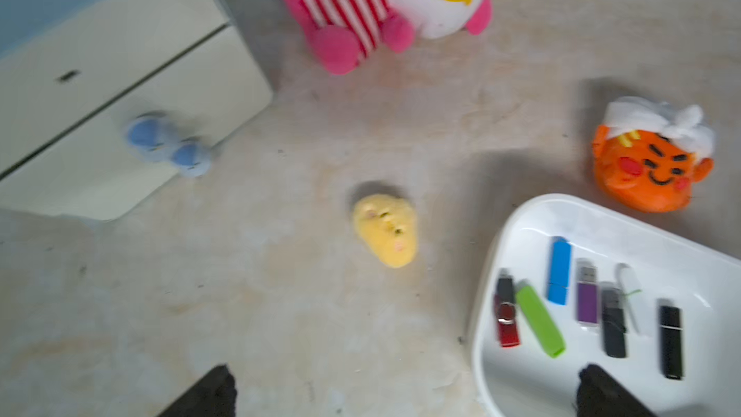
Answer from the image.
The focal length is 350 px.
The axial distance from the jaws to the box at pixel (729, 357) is 0.13 meters.
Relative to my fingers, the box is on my right.
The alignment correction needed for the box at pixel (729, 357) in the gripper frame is 0.26 meters right and 0.16 meters down.
